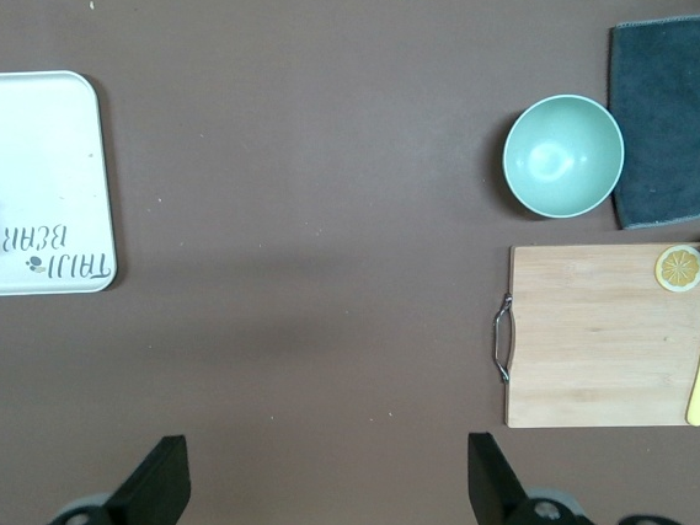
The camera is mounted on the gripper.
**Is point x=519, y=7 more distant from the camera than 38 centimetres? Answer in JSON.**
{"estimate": true}

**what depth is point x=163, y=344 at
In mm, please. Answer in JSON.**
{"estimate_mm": 620}

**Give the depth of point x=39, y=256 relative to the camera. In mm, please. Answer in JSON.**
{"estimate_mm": 607}

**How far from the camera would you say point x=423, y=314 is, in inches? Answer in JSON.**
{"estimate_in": 23.7}

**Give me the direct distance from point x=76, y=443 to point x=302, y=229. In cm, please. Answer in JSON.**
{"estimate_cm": 42.5}

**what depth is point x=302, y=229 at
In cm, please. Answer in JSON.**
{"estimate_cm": 59.2}

